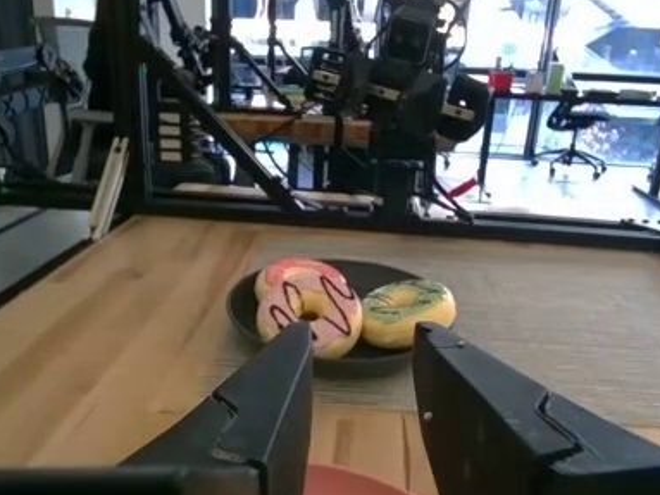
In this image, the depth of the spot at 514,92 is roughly 4.137 m.
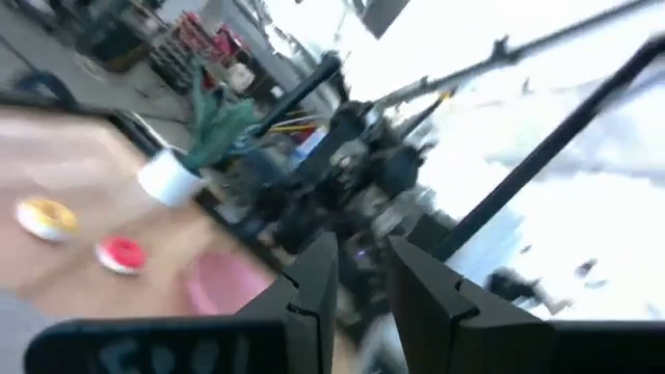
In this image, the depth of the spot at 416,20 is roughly 2.505 m.
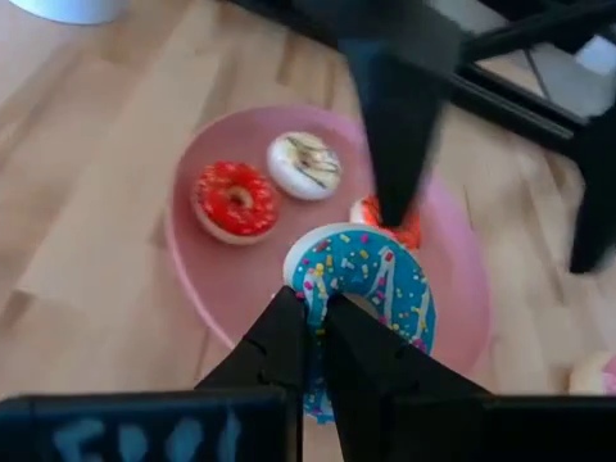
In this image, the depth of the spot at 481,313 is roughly 0.246 m.
